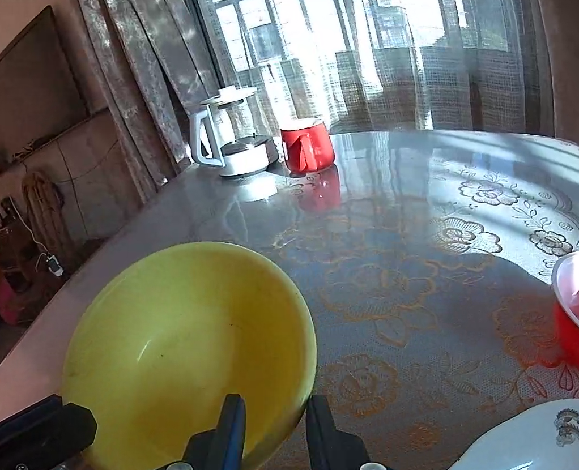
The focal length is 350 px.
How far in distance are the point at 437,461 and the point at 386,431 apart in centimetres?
4.1

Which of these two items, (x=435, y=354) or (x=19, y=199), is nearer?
(x=435, y=354)

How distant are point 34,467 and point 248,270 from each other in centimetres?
12.6

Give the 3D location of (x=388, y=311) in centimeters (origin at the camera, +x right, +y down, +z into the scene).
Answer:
(8.7, 6.4, 29.2)

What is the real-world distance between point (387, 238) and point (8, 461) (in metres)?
0.392

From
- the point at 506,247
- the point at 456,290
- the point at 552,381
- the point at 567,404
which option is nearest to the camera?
the point at 567,404

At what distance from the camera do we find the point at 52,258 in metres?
1.591

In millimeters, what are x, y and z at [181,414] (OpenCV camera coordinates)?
(-52, 83, 143)

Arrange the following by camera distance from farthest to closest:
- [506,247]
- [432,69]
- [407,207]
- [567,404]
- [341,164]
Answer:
[432,69], [341,164], [407,207], [506,247], [567,404]

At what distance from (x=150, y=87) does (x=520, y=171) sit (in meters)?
1.012

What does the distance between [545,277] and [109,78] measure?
1337 millimetres

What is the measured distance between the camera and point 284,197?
1.805ft

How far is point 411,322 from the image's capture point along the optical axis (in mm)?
275

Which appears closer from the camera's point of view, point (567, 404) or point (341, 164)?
point (567, 404)

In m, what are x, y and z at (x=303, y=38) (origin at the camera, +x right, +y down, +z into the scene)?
(0.050, -0.627, 0.972)

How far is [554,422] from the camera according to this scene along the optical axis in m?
0.125

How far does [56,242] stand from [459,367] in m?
2.017

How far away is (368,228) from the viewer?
0.419 metres

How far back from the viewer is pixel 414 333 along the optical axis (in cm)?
26.4

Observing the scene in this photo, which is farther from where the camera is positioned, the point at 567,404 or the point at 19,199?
the point at 19,199

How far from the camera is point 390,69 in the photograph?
36.52 inches

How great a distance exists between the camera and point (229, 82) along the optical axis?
3.446 ft

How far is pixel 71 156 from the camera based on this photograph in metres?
1.455
